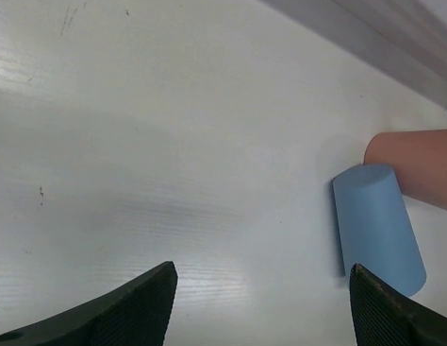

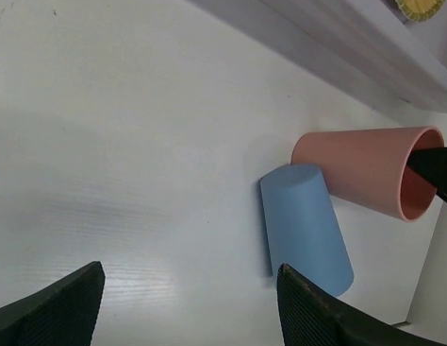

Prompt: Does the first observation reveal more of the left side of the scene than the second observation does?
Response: Yes.

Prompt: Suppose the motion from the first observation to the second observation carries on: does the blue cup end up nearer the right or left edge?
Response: Left.

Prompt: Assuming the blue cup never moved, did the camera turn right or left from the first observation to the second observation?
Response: Right.

